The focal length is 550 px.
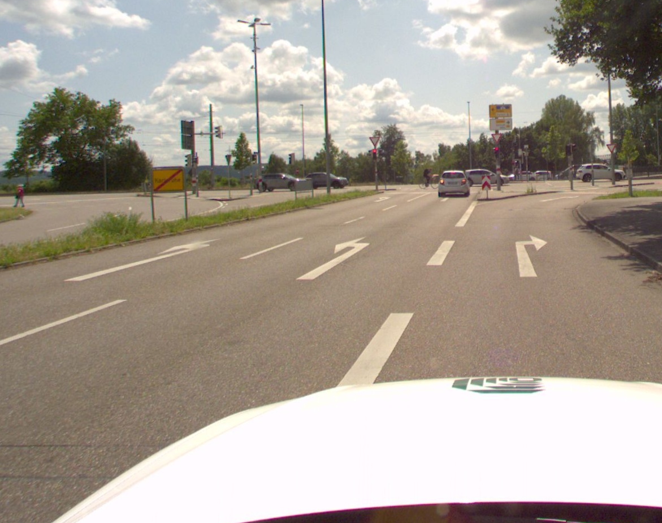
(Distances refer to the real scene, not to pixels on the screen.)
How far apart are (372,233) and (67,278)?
6113 millimetres

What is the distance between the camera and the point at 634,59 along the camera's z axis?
461 inches

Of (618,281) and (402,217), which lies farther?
(402,217)

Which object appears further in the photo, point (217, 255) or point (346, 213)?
point (346, 213)

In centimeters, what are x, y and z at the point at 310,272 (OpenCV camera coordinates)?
(-22, 14, 877)

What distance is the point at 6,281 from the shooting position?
9.57 meters

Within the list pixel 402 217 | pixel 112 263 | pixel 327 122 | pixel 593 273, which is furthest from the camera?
pixel 327 122

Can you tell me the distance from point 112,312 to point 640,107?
18666 millimetres

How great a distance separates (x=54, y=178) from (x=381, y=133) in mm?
63455

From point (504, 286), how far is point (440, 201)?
65.6 ft

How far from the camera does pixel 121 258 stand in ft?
37.7

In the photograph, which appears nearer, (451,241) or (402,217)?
(451,241)

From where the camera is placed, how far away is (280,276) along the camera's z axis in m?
8.57

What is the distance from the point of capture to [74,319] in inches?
269

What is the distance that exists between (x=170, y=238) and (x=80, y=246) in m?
2.01

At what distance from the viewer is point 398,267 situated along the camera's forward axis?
889 cm

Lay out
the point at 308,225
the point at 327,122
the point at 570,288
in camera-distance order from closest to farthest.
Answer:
the point at 570,288
the point at 308,225
the point at 327,122

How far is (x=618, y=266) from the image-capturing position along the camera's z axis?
25.0ft

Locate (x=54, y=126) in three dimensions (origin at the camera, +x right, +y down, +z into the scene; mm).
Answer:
(-35233, -18495, 84924)

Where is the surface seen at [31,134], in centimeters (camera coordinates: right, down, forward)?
(-3799, -1748, 8572)

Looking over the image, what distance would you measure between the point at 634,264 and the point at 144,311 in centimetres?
662

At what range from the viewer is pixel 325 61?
2948 centimetres

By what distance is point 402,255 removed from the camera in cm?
997
